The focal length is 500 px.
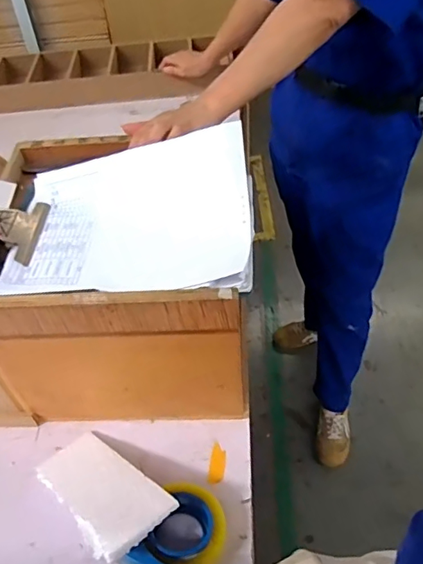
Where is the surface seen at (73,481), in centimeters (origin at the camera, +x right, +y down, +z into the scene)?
(-18.2, 26.4, 62.4)

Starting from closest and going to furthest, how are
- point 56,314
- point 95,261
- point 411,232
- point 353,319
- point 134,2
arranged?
point 56,314
point 95,261
point 353,319
point 134,2
point 411,232

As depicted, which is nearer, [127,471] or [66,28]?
[127,471]

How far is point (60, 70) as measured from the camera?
1540 mm

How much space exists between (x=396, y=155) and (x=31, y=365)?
32.82 inches

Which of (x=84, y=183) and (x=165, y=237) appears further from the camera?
(x=84, y=183)

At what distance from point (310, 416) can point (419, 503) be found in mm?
398

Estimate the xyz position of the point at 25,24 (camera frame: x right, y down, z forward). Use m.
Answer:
(-0.579, -0.788, 1.654)

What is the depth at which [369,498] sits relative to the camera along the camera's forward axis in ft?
4.600

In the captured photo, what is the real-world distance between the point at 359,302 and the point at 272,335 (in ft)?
1.765

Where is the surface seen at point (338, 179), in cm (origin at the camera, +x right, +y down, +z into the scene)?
(27.1, -21.2, 110.8)

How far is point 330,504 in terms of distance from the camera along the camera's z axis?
56.42 inches

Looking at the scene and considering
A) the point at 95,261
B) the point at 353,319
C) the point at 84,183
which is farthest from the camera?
the point at 353,319

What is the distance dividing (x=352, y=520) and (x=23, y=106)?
150.4cm

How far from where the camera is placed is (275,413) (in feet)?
5.179

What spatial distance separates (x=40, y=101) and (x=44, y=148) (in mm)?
758

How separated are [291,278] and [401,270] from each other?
44.5 cm

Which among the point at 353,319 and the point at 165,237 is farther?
the point at 353,319

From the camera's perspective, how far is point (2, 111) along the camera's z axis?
1.434 m

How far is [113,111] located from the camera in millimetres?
1389

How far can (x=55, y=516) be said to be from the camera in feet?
2.081

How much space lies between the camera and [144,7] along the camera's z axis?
164.6cm

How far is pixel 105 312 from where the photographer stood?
1.763 feet
